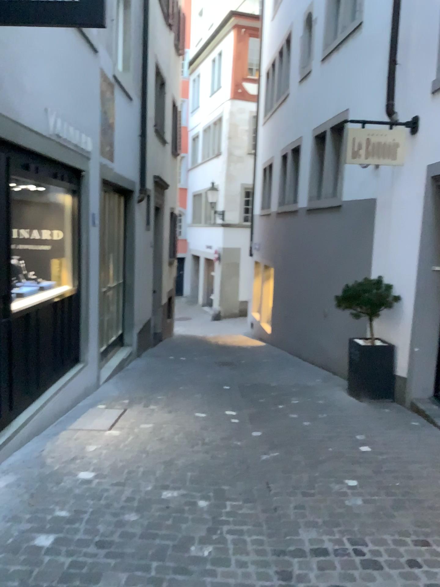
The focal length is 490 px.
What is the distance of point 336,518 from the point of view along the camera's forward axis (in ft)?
9.32

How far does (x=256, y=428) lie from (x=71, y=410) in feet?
5.94

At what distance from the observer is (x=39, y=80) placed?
151 inches

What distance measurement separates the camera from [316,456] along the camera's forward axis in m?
3.87

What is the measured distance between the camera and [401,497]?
313 centimetres

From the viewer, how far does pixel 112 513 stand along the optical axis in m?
2.76

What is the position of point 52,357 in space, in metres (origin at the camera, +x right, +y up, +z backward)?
(-1.56, -0.66, -4.61)

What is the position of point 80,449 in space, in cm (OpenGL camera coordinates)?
(-105, -123, -372)

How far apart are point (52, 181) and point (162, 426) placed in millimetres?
2436

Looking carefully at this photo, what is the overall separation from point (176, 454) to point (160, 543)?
1.31 meters

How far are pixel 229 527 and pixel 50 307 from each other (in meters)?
2.61

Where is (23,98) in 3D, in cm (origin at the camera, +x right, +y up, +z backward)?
(-143, 137, -357)

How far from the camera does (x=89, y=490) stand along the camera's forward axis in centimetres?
303

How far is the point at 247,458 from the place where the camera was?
380 cm

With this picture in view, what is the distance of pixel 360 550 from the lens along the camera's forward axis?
2.51m

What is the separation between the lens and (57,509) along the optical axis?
2771mm
